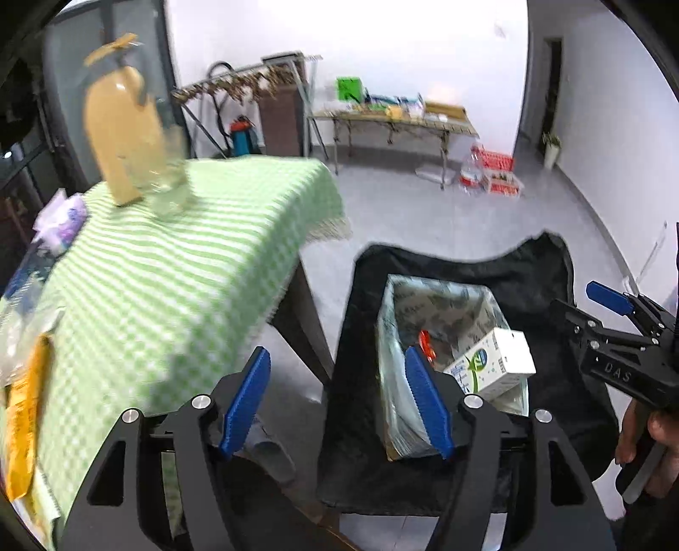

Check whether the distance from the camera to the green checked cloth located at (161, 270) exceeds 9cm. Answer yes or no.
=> Yes
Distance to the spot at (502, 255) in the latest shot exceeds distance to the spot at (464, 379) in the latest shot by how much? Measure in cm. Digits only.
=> 14.0
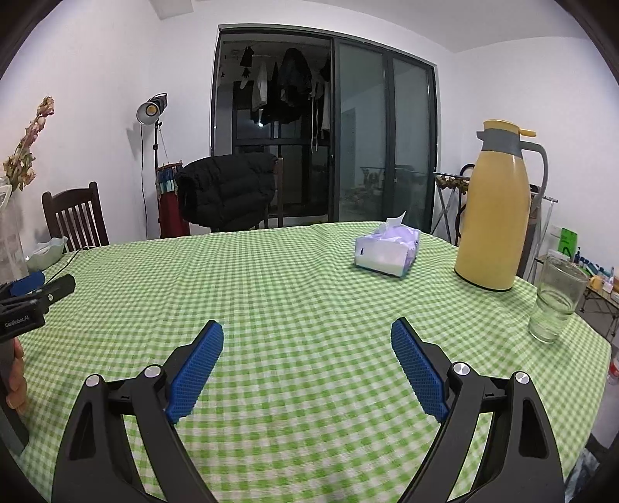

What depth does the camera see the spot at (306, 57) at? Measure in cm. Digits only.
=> 225.2
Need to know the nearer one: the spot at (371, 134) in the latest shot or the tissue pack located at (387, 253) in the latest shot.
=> tissue pack located at (387, 253) in the latest shot
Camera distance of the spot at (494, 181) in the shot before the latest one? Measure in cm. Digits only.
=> 163.1
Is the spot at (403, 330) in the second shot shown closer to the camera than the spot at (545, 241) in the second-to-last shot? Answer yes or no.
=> Yes
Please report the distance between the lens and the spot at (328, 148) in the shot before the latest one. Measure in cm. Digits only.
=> 217.5
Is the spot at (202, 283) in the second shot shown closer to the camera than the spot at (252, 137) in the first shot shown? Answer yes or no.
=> Yes
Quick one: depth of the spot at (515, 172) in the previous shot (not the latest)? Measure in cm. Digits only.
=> 198.2
